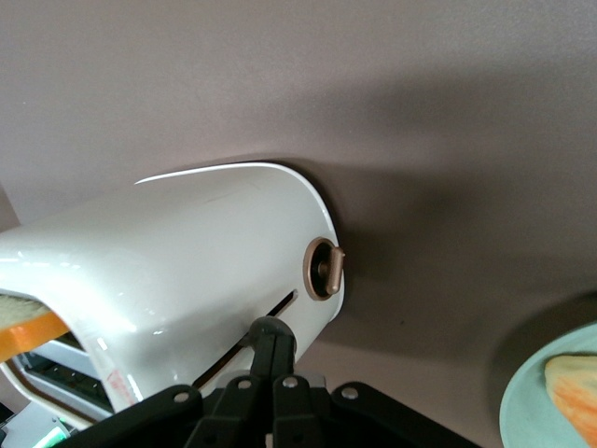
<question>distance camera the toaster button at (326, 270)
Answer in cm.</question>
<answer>It's 22.6 centimeters away.</answer>
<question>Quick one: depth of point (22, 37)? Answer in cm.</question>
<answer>It's about 37.4 centimeters away.</answer>
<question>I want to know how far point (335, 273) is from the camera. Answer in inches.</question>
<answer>I'd estimate 8.7 inches.</answer>
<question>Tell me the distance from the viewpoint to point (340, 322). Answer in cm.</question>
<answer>Looks like 29.5 centimeters.</answer>
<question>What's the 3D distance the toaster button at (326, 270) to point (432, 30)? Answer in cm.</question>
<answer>About 14.6 centimeters, straight-line.</answer>
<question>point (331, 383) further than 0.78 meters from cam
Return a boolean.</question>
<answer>False</answer>
